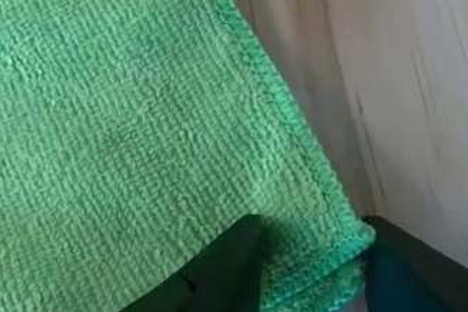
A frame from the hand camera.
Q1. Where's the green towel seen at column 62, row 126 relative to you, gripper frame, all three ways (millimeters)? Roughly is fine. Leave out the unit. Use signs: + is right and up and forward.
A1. [-63, 24, 13]

